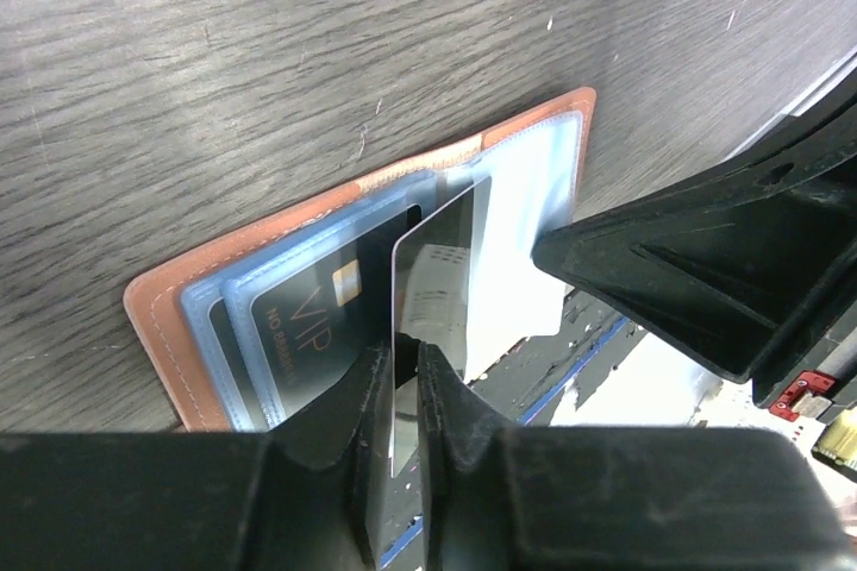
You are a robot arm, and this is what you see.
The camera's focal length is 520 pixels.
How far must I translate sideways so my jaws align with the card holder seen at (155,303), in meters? For the card holder seen at (155,303): 0.049 m to the left.
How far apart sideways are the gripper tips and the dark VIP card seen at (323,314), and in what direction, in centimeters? Maybe 1.9 cm to the left.
